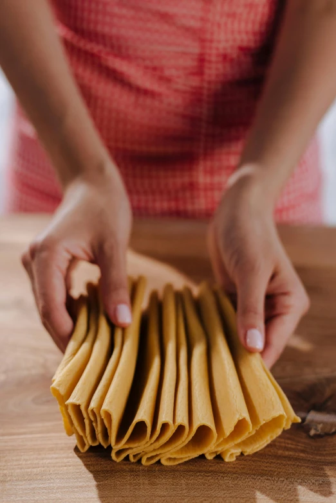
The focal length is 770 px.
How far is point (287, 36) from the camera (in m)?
0.784
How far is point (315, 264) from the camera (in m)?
0.815
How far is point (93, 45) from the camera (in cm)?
83.6
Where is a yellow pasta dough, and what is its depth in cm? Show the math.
Position in the image: (167, 381)
Opposite edges: (62, 360), (298, 417)
Size in the image = √((298 - 62)² + (417 - 360)²) = 243 px
True size ≈ 18.0 cm
Depth = focal length × true size / size in the image = 770 × 18.0 / 243 = 57.0 cm
